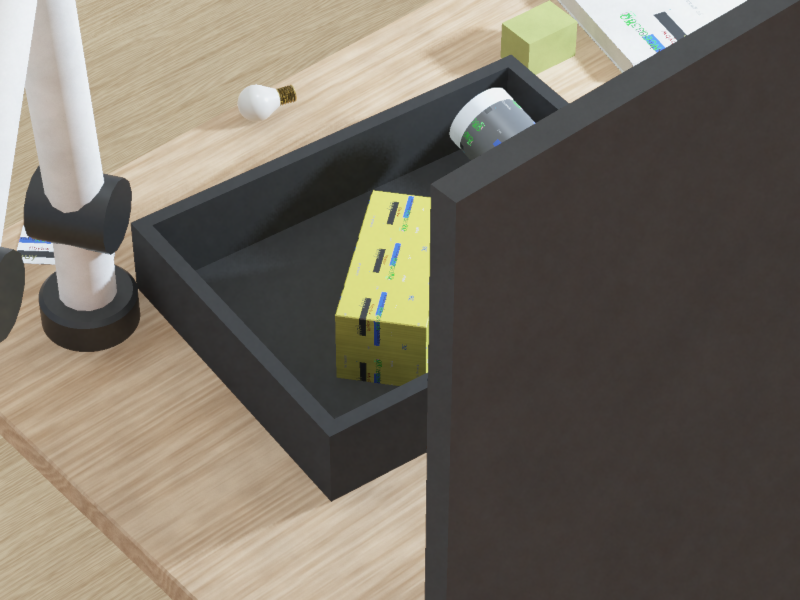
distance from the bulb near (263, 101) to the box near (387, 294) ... 1.1ft
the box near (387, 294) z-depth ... 6.5ft
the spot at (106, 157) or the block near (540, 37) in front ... The block near (540, 37)
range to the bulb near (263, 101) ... 7.3ft
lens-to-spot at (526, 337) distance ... 4.6ft
